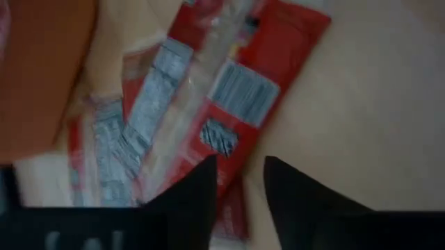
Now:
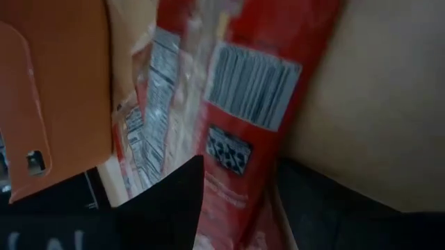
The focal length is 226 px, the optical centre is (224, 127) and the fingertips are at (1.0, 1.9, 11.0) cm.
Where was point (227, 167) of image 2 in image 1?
[216, 150]
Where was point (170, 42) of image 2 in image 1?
[181, 50]
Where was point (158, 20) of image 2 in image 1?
[170, 32]
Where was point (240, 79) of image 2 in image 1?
[238, 89]
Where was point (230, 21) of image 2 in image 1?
[239, 49]
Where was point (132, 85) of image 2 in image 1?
[118, 79]
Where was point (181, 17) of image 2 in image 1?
[195, 35]
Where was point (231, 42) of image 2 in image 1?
[238, 62]
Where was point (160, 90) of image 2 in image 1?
[160, 87]
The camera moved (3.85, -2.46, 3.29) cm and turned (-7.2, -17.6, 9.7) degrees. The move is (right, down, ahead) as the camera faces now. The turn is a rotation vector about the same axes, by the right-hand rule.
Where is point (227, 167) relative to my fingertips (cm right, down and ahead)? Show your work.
In image 1: (216, 150)
Lens distortion: small
Corrected for the turn = (216, 150) rotated by (7.2, 17.6, -9.7) degrees = (288, 117)
Shift in x = 288 − 227 = 61 px
Pixels from centre = 288 − 224 = 64 px
Depth = (focal length × move right − pixels from centre × move ahead) ÷ shift = (226 × 3.85 − 64 × 3.29) ÷ 61 = (870.1 − 210.56) ÷ 61 = 659.54 ÷ 61 = 10.8 cm
Right of the camera = (x − centre x) × depth ÷ focal length = (227 − 224) × 10.8 ÷ 226 = 0.1 cm
Down from the camera = (y − centre y) × depth ÷ focal length = (167 − 127) × 10.8 ÷ 226 = 1.9 cm
Offset = (right, down, depth) − fingertips = (0.1, 1.9, 10.8) − (1.0, 1.9, 11.0) = (-0.9, 0.0, -0.2) cm
Between the fingers? yes
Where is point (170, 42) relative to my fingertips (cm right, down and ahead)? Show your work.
In image 1: (181, 50)
Lens distortion: small
Corrected for the turn = (181, 50) rotated by (7.2, 17.6, -9.7) degrees = (235, 21)
Shift in x = 235 − 170 = 65 px
Pixels from centre = 235 − 224 = 11 px
Depth = (focal length × move right − pixels from centre × move ahead) ÷ shift = (226 × 3.85 − 11 × 3.29) ÷ 65 = (870.1 − 36.19) ÷ 65 = 833.91 ÷ 65 = 12.8 cm
Right of the camera = (x − centre x) × depth ÷ focal length = (170 − 224) × 12.8 ÷ 226 = -3.1 cm
Down from the camera = (y − centre y) × depth ÷ focal length = (42 − 127) × 12.8 ÷ 226 = -4.8 cm
Offset = (right, down, depth) − fingertips = (-3.1, -4.8, 12.8) − (1.0, 1.9, 11.0) = (-4.1, -6.7, 1.8) cm
Between the fingers? no
